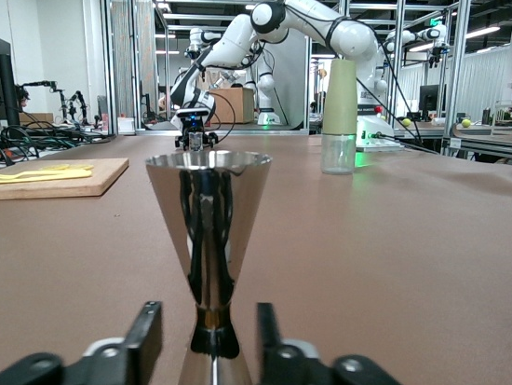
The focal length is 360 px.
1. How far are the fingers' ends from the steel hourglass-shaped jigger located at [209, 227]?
about 2.4 inches
